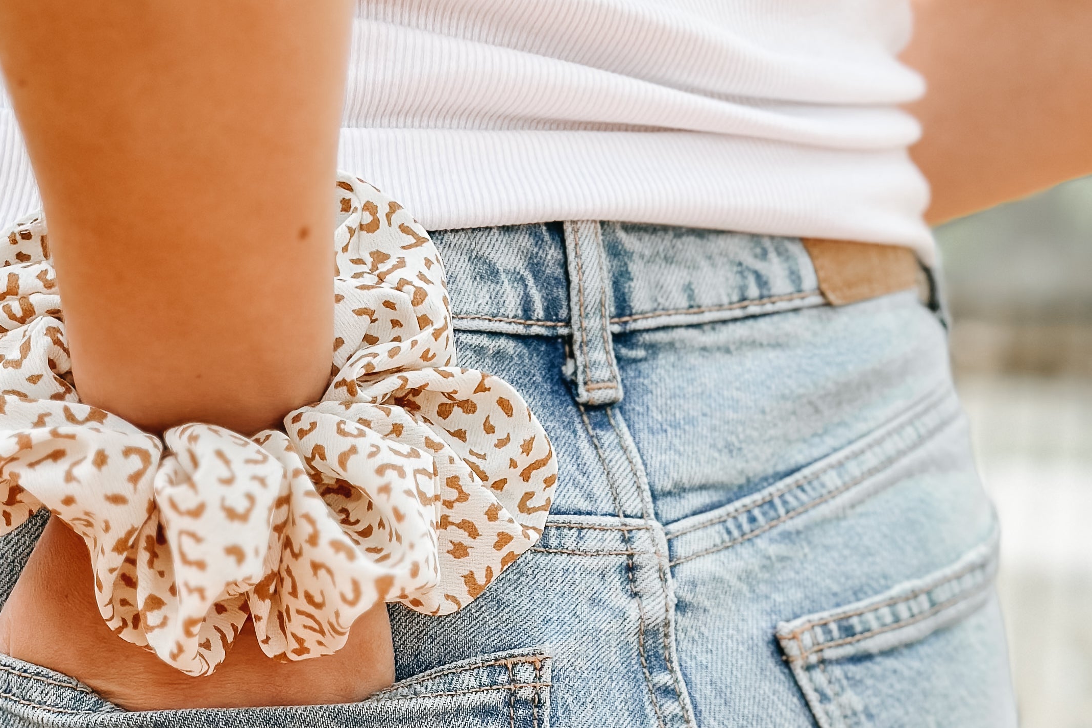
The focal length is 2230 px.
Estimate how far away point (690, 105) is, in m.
0.58
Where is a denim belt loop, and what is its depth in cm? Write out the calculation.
Position in the image: (590, 315)
Edges: (581, 222), (599, 403)
Size in the image = sqrt((599 - 581)^2 + (403 - 222)^2) = 182 px
Actual size ≈ 4.7 cm
Depth = focal length * actual size / size in the image = 2230 * 4.7 / 182 = 57.6 cm
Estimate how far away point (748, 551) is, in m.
0.58
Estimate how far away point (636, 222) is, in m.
0.59
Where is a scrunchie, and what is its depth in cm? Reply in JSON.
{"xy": [230, 495], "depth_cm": 49.4}
